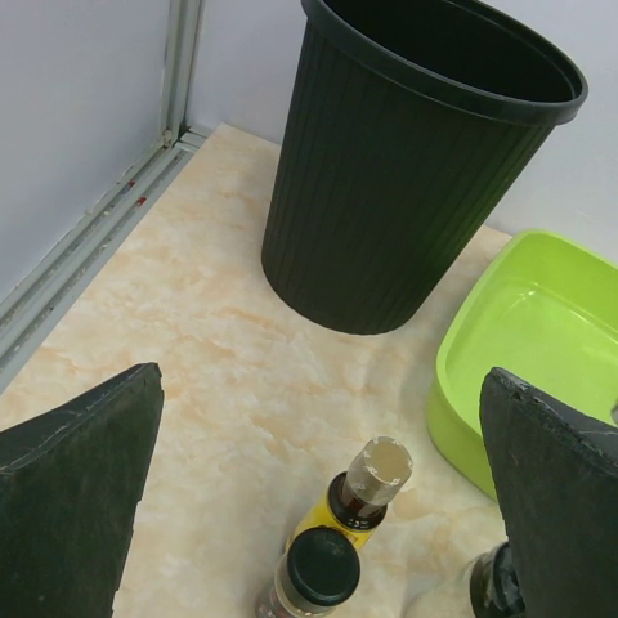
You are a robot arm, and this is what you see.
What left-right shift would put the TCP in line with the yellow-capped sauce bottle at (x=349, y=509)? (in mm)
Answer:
19 millimetres right
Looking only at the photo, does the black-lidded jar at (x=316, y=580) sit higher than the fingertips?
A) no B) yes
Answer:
A
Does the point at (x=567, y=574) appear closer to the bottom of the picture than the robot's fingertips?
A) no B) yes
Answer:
B
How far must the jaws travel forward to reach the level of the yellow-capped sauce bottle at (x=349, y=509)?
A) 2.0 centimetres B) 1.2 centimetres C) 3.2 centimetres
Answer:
C
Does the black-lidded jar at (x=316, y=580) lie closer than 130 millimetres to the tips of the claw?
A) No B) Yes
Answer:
A
